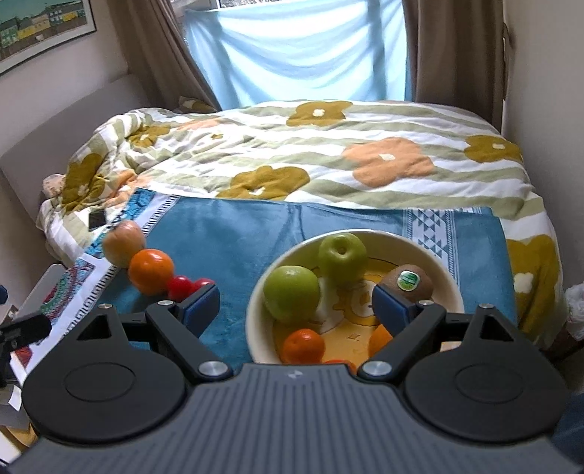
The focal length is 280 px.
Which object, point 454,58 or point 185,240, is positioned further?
point 454,58

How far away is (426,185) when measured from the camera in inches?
27.56

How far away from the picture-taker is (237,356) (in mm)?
257

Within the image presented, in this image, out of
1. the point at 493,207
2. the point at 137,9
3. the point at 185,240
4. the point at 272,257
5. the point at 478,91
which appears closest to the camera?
the point at 272,257

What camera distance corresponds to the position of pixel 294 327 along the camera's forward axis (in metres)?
0.263

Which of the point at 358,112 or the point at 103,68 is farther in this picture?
the point at 103,68

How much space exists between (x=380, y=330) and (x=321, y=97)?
1.562 m

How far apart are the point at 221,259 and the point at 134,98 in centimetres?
171.1

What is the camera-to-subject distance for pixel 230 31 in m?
1.311

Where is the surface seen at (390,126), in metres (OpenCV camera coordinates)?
(0.372, -0.414, 0.946)

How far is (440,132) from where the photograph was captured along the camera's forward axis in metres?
0.877

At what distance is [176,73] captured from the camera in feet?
4.903

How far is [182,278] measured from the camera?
0.317 meters

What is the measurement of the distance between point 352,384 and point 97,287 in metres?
0.449

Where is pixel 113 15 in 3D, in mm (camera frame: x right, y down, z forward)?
(-1204, -1453, 1109)

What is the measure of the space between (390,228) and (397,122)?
788 millimetres

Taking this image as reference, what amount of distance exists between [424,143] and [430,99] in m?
0.560

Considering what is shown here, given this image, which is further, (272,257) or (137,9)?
(137,9)

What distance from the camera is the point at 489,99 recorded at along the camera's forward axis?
3.310 feet

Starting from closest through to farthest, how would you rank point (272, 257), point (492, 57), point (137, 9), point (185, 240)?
1. point (272, 257)
2. point (185, 240)
3. point (492, 57)
4. point (137, 9)

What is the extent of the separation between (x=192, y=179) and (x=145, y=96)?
44.56 inches

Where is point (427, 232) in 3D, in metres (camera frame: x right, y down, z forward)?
(0.175, -0.005, 0.333)

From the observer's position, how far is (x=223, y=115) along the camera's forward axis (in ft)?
4.389
